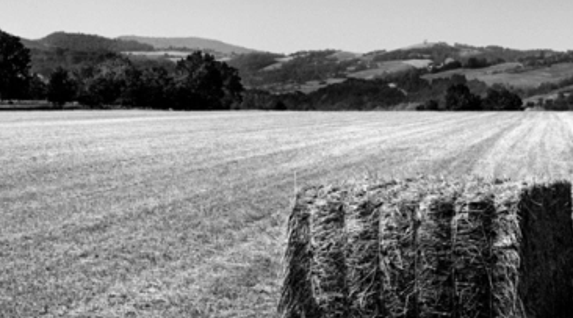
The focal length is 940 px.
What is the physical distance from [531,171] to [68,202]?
13.7 meters

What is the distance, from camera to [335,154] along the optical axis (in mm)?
32321

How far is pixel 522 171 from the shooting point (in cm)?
2592

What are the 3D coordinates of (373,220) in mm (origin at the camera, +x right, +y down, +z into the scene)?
(683, 479, 7491)

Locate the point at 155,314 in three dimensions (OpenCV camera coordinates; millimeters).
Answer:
(-1244, 1469, 8972)

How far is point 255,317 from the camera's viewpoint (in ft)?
29.3

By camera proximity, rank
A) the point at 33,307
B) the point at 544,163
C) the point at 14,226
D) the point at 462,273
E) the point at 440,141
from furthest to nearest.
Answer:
the point at 440,141
the point at 544,163
the point at 14,226
the point at 33,307
the point at 462,273

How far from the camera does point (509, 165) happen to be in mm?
28082

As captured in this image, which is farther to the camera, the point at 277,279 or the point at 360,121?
the point at 360,121

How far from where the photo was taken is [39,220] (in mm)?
15405

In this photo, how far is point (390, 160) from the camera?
29.6m

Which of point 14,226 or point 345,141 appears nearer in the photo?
point 14,226

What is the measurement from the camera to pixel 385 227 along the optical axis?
7.41 m

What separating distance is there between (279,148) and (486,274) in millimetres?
27658

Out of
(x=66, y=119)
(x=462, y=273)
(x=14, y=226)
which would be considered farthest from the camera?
(x=66, y=119)

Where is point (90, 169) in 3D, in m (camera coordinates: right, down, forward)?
(-5.22, 0.29, 24.78)

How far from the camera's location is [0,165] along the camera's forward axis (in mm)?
25564

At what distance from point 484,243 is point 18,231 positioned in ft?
29.2

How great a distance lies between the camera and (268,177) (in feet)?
75.2

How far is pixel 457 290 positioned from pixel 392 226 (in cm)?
69

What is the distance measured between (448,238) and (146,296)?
3687 mm

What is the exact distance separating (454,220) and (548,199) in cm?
118

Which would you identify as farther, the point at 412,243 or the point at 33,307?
the point at 33,307
